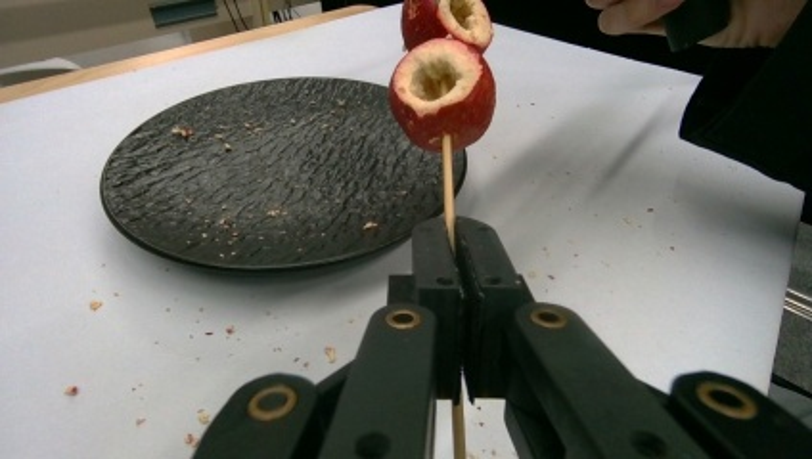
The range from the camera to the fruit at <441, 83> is 0.107 meters.
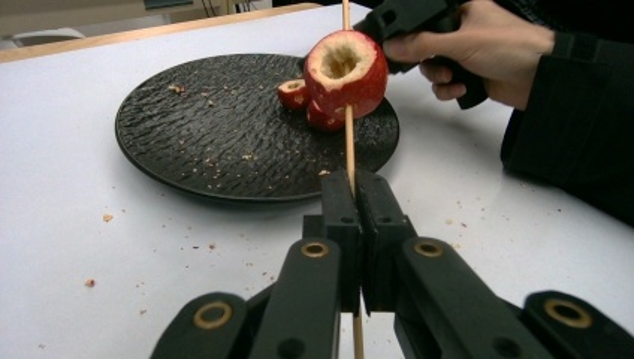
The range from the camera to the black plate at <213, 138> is 0.236 meters.
